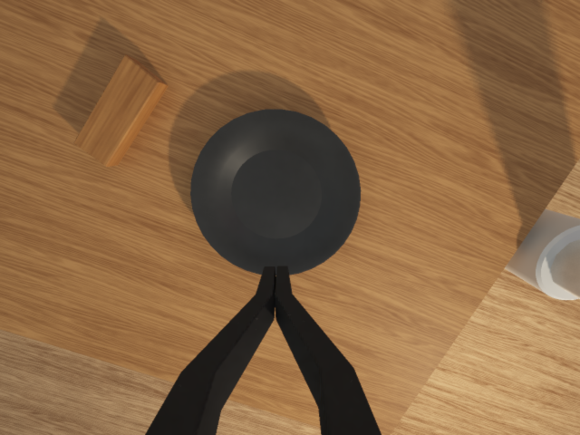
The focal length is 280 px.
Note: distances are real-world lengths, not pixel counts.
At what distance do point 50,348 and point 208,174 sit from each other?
1663 millimetres

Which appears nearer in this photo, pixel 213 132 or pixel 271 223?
pixel 213 132

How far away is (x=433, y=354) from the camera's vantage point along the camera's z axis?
353 millimetres

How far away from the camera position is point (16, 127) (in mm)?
276

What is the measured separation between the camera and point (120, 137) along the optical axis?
0.850 ft

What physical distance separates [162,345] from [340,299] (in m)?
0.23

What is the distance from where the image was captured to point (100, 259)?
1.039 feet

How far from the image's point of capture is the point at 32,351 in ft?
4.42

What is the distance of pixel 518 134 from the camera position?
27.7 centimetres

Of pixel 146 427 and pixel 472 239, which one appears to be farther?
pixel 146 427

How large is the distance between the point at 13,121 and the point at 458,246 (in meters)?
0.48

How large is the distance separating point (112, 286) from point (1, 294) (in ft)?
0.44

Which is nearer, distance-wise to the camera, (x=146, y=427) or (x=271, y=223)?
(x=271, y=223)

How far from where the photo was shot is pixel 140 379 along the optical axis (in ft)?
4.57

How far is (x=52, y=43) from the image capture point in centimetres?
25.5

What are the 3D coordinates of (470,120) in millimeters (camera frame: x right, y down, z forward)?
(178, -96, 273)

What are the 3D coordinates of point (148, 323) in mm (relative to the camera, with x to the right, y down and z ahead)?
(-174, 130, 341)

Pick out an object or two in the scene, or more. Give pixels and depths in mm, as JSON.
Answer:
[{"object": "plate", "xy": [275, 191], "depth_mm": 290}, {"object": "block", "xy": [120, 111], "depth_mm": 253}]
